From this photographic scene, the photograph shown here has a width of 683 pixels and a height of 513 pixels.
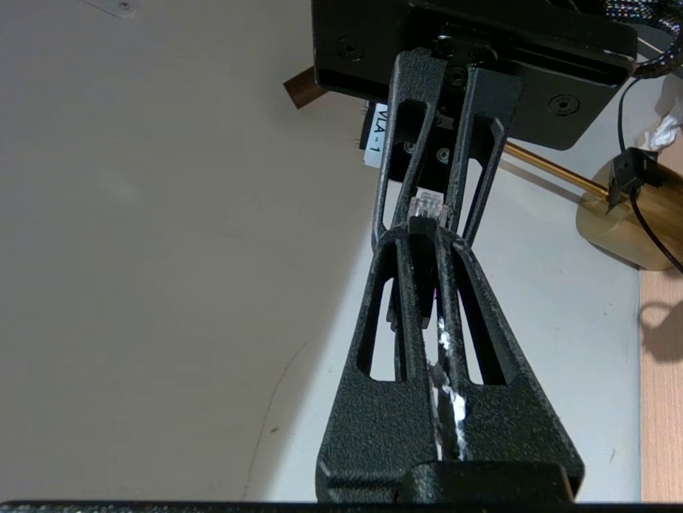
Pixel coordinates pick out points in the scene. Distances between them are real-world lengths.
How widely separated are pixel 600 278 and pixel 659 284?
0.07 metres

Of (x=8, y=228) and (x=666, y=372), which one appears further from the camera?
(x=666, y=372)

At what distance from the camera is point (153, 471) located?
0.36 metres

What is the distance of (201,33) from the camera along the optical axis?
0.56 m

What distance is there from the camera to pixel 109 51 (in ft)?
1.69

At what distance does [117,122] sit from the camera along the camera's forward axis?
48.1 centimetres

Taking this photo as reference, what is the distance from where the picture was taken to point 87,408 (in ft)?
1.21

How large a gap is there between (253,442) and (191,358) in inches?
3.46

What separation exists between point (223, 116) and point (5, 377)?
314 mm

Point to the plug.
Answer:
[427, 209]

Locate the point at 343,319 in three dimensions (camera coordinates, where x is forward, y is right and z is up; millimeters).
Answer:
(460, 2, -62)

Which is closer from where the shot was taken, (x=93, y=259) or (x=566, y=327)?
(x=93, y=259)

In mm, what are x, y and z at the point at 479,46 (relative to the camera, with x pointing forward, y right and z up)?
(153, 46, 70)

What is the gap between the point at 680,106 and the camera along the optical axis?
0.64m

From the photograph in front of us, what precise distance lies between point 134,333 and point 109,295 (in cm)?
4.0

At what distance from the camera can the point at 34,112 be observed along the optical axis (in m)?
0.46

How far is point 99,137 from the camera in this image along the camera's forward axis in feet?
1.54

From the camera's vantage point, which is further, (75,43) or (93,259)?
(75,43)
